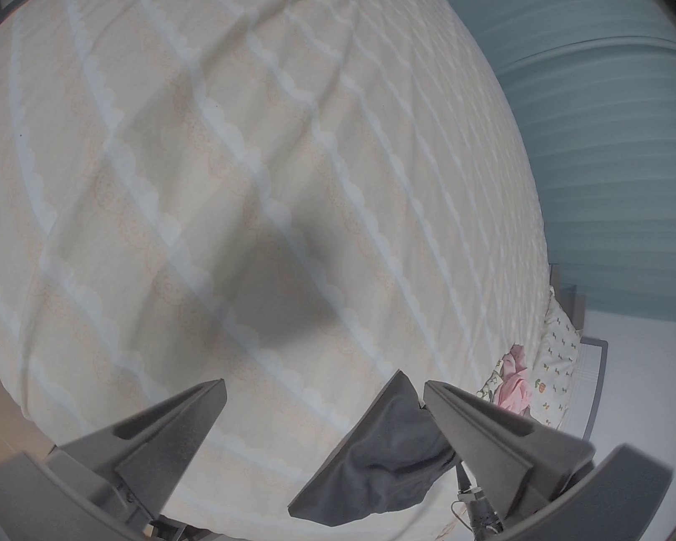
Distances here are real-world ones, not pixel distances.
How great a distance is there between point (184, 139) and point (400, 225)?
0.711 ft

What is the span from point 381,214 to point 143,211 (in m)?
0.20

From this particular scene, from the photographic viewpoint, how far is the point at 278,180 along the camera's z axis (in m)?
0.16

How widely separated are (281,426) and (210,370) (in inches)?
3.42

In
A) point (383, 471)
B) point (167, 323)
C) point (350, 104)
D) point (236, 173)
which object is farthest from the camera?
point (383, 471)

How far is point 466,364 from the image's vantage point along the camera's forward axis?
1.156 feet

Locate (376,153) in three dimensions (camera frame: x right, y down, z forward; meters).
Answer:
(0.041, -0.123, 0.214)

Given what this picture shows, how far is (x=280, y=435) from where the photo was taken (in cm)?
16.3

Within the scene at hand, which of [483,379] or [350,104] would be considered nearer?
[350,104]

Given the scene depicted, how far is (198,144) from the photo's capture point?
12.6 cm

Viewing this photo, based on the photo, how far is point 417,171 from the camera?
252mm

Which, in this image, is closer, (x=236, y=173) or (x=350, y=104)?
(x=236, y=173)

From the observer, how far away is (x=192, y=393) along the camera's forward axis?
6.5 cm

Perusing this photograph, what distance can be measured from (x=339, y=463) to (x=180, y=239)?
267 millimetres

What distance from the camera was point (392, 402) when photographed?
0.22 meters

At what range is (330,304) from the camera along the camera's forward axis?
19.0 cm

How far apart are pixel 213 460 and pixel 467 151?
1.818ft

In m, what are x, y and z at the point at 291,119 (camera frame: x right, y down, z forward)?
(-0.038, -0.130, 0.162)

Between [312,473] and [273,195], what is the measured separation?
0.29 m

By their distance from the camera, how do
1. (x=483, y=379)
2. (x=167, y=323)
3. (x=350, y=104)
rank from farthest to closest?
(x=483, y=379), (x=350, y=104), (x=167, y=323)

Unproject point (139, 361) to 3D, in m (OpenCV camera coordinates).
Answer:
(-0.135, 0.061, 0.105)

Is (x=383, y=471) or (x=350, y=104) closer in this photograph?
(x=350, y=104)

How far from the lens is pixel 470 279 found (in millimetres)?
335
